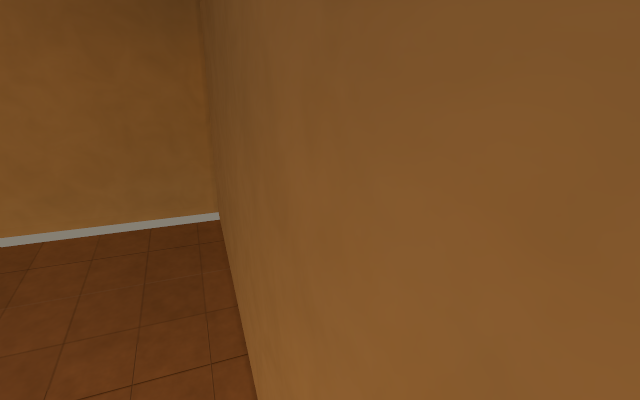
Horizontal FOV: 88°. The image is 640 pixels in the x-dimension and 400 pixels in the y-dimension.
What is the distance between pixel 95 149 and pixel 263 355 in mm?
3235

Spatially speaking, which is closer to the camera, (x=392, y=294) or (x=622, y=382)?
(x=622, y=382)

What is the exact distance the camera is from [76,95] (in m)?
3.41

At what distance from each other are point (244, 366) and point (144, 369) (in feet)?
2.46

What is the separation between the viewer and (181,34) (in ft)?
11.44

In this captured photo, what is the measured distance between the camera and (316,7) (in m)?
0.60

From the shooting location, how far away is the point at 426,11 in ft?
1.10

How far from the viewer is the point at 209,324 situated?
2.92 meters

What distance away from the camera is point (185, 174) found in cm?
419.2

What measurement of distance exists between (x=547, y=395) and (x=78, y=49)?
13.961 ft

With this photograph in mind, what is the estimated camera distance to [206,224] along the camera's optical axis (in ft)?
14.15

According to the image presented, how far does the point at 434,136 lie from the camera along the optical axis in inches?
13.58

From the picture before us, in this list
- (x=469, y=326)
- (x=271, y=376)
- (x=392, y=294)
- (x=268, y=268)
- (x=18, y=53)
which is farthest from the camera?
(x=18, y=53)

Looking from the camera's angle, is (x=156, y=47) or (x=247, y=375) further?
(x=156, y=47)

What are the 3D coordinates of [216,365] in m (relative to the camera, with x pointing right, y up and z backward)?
(-0.813, -1.300, -2.587)

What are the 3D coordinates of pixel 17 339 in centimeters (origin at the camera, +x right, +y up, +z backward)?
(-244.9, -112.9, -266.6)

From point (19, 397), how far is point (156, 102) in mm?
2852

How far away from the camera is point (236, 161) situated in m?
1.98

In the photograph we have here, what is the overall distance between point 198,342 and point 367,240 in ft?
8.99

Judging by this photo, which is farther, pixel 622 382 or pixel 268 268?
pixel 268 268

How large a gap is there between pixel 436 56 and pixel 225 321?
3.07m

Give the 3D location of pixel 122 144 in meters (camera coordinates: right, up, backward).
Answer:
(-2.263, 0.636, -3.774)

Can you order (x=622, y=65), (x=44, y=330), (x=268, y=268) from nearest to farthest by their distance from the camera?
1. (x=622, y=65)
2. (x=268, y=268)
3. (x=44, y=330)
